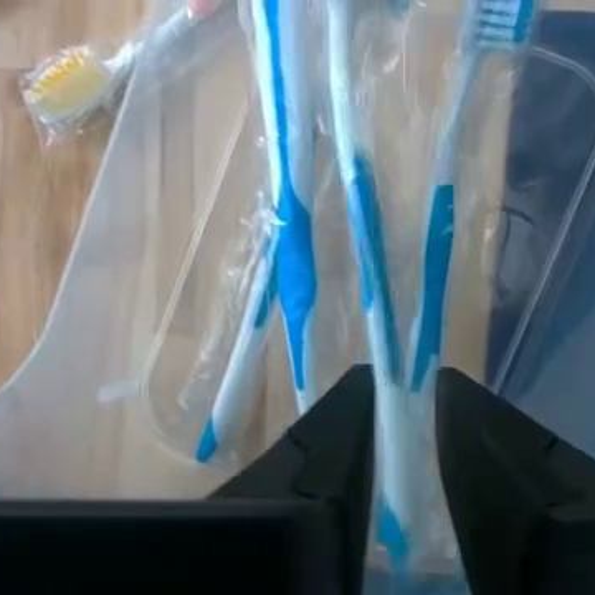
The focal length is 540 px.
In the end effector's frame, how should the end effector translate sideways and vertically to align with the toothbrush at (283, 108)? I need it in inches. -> It's 1.3 in left and 2.2 in up in the gripper's frame.
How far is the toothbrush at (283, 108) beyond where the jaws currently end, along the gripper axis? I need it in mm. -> Approximately 90 mm.
